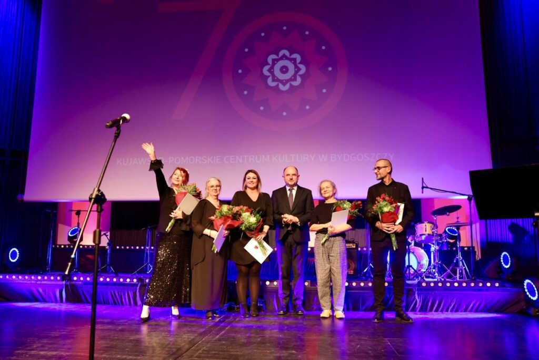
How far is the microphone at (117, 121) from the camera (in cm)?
297.5
